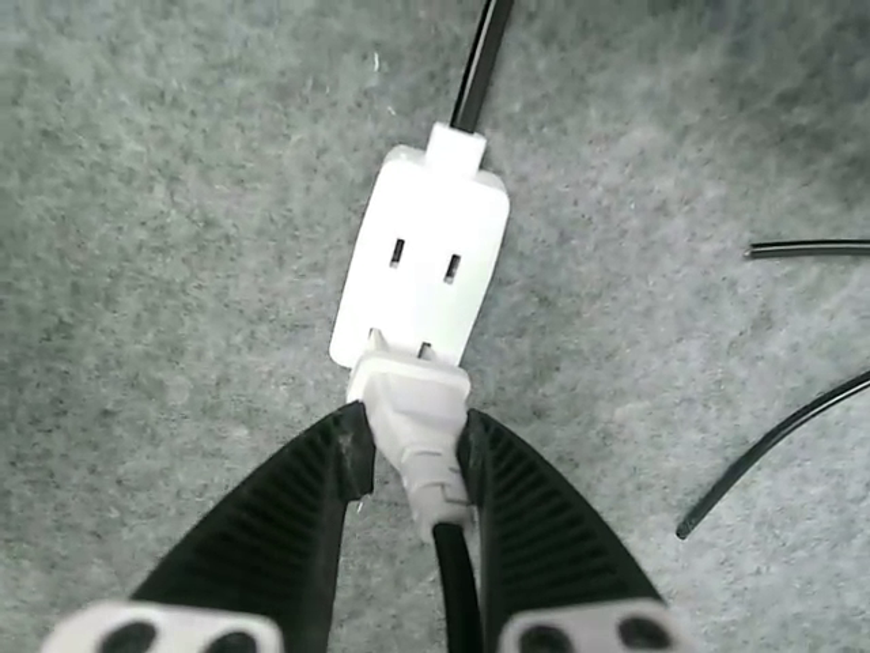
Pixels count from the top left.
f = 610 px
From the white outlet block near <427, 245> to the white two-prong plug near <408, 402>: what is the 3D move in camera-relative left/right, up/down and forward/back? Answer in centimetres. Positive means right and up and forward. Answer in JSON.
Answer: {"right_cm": -0.4, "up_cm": -3.2, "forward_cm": -0.5}
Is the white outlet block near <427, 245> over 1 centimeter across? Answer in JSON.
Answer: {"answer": true}
